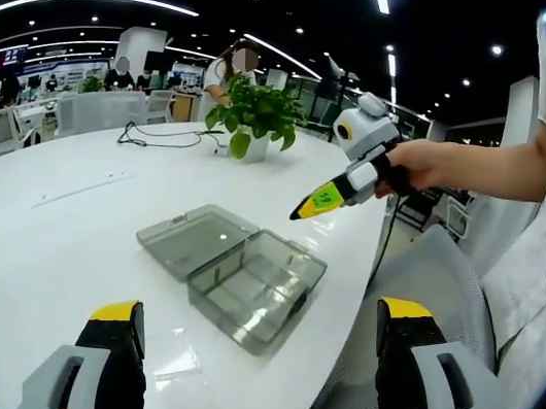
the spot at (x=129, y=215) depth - 334mm.
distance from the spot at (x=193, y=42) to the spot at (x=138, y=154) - 5539mm.
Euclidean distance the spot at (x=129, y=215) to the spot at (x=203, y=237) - 161mm.
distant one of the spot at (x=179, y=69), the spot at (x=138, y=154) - The spot at (x=179, y=69).
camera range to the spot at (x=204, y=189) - 499mm.
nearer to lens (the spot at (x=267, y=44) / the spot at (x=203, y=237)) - The spot at (x=203, y=237).
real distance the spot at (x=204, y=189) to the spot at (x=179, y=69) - 5515mm.
